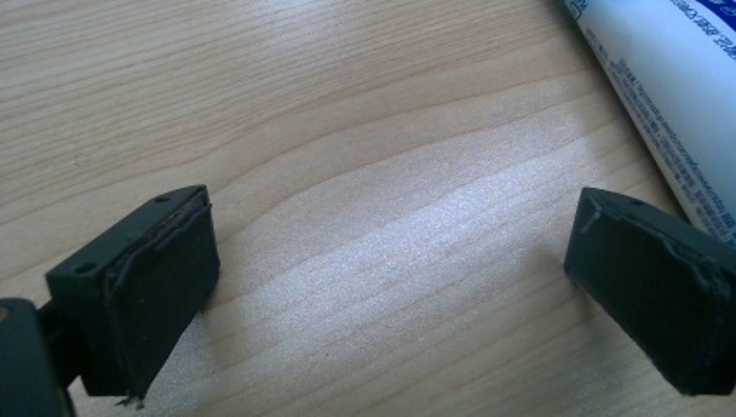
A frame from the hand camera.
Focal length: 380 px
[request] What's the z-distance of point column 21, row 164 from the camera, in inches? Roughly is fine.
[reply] 4in.
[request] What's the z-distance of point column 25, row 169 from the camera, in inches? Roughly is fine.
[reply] 4in.
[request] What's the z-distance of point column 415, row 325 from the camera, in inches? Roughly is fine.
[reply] 4in.
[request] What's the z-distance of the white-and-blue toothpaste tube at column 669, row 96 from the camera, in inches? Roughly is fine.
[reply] 4in.
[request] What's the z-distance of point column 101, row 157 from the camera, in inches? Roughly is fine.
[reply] 4in.
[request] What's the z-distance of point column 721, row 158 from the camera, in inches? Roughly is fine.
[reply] 4in.
